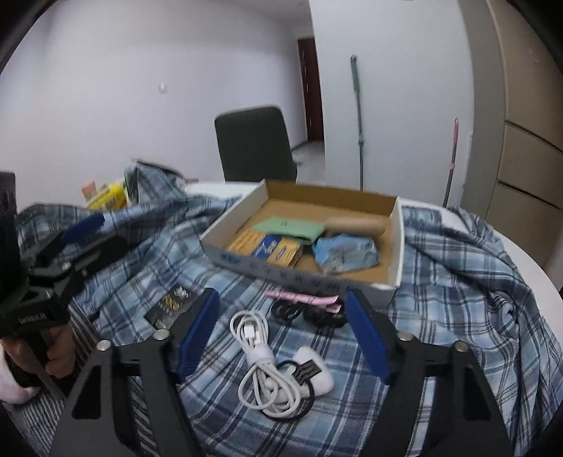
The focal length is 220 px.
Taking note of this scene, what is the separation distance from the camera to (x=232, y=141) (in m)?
1.00

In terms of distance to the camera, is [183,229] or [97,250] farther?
[183,229]

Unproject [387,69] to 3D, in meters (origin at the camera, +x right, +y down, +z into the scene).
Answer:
(0.603, -0.932, 0.833)

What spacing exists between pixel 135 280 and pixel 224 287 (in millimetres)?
148

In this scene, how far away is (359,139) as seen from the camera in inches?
46.16

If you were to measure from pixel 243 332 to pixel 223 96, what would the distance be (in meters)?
2.47

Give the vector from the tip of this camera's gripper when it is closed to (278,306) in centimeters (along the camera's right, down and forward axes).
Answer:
(-0.3, 3.8, 9.0)

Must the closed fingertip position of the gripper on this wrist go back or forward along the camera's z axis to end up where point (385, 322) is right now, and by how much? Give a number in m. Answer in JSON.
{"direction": "back", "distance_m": 0.050}

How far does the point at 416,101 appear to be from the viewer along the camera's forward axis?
0.86 metres

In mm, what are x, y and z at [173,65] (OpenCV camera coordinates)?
(-962, -1521, 1316)

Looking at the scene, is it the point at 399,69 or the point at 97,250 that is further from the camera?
the point at 399,69

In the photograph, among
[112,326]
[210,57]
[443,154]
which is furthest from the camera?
[210,57]

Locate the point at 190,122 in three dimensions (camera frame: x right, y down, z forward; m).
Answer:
(-0.854, -1.074, 1.732)

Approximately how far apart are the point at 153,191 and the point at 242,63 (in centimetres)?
262.6

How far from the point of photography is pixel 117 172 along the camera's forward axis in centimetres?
125.0

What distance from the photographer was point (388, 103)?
96.0 cm

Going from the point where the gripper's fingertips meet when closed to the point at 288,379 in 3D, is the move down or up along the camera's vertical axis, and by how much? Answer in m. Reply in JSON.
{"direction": "down", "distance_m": 0.072}

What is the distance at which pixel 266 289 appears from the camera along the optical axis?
0.795ft

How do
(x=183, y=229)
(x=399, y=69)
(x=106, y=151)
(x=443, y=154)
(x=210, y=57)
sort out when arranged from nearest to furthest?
1. (x=183, y=229)
2. (x=399, y=69)
3. (x=443, y=154)
4. (x=106, y=151)
5. (x=210, y=57)

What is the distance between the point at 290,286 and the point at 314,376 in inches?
4.59

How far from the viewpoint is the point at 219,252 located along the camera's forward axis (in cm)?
26.3

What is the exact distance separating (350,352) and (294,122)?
3871 millimetres

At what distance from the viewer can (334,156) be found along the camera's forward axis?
1327 millimetres

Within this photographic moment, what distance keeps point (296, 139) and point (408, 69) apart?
2.97m

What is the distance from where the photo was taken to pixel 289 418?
0.383 feet

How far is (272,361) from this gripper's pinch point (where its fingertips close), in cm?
7.3
